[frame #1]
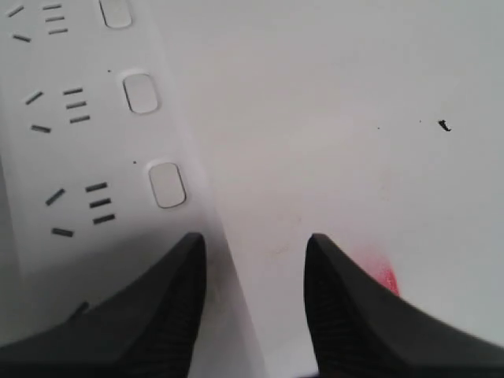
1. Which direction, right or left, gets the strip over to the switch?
right
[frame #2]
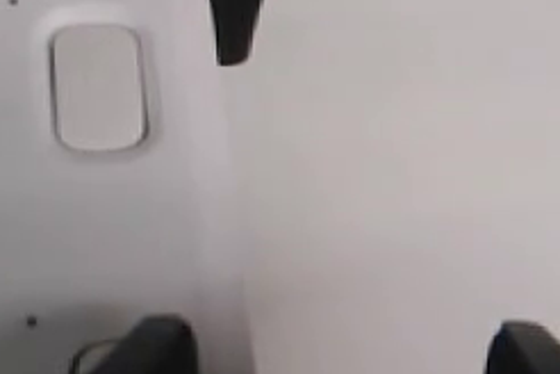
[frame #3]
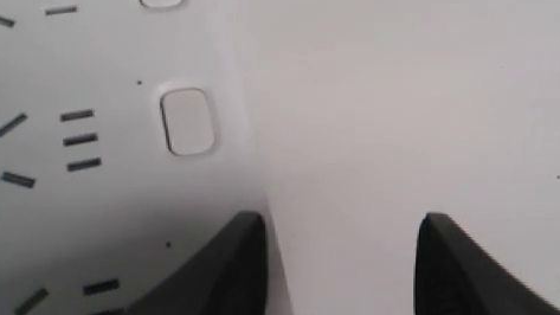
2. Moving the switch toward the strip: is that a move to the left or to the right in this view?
left
